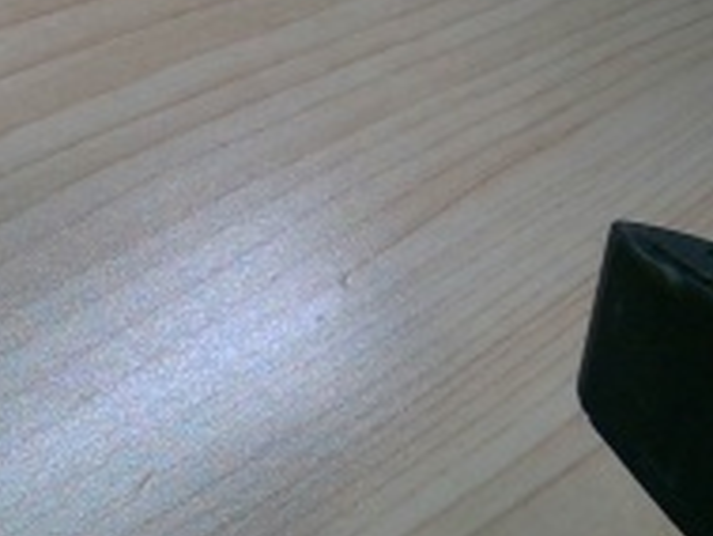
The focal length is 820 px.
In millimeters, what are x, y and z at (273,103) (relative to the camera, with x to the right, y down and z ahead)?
(-17, -32, 161)

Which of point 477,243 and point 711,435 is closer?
point 711,435

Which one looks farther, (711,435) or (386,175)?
(386,175)

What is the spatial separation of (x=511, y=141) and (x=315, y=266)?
0.193 feet

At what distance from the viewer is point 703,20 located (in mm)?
234

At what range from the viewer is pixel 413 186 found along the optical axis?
16.2 cm

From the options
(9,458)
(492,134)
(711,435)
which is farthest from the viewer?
(492,134)

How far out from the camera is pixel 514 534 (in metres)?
0.128

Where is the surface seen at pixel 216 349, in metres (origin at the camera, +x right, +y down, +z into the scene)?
(-0.022, 0.013, 0.127)

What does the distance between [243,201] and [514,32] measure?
91 mm

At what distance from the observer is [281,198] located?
148 mm

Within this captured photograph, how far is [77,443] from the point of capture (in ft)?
0.361

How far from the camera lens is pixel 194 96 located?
15.4 centimetres

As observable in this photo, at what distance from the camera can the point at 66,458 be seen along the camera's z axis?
0.356 feet

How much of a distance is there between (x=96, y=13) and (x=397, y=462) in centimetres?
10.3

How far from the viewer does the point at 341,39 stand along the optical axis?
179 mm

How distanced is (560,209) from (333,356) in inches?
2.50

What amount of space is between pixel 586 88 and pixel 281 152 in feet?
0.266

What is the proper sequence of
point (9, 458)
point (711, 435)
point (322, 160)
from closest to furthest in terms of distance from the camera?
point (711, 435) → point (9, 458) → point (322, 160)

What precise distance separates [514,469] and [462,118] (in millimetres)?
76

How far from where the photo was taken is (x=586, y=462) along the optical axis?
0.141 meters

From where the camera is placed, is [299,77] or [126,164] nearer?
[126,164]

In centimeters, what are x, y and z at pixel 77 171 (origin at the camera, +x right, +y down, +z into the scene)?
(-4.8, -1.7, 13.5)
